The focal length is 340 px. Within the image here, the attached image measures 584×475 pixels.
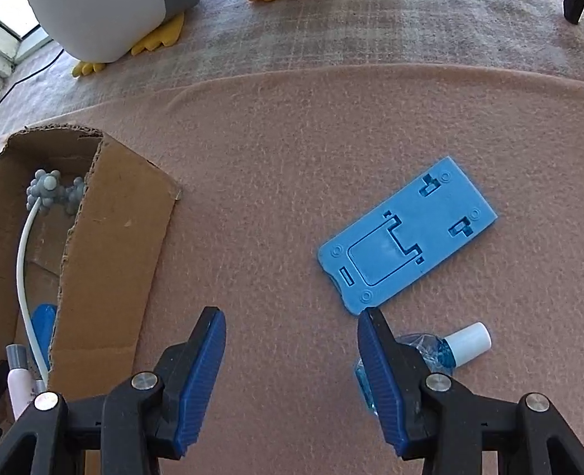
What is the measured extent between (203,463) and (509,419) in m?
0.154

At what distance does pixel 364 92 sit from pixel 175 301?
0.507 feet

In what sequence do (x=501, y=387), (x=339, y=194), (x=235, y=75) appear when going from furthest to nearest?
1. (x=235, y=75)
2. (x=339, y=194)
3. (x=501, y=387)

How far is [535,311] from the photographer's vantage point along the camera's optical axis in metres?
0.122

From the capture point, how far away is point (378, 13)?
0.620 feet

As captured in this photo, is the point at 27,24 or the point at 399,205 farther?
the point at 27,24

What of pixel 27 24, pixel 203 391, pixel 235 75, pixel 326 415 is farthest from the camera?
pixel 27 24

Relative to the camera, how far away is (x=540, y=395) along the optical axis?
0.208ft

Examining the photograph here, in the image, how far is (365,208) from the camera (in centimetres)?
15.9

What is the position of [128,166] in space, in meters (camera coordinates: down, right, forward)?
(-0.034, -0.079, 0.153)

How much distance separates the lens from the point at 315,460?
0.448 feet

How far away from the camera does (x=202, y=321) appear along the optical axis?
0.103 metres

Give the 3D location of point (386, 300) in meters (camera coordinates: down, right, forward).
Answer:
(0.027, 0.040, 0.143)

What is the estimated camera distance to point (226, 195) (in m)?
0.186

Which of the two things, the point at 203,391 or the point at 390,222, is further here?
the point at 390,222

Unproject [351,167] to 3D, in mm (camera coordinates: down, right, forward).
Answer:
(-34, 29, 167)

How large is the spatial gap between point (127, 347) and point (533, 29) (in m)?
0.312

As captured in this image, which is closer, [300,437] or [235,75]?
[300,437]

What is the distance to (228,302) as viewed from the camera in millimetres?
170

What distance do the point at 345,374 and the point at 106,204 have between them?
0.133 metres

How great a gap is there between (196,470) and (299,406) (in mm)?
74

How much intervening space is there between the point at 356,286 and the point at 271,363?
0.054 metres

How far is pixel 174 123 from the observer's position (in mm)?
216
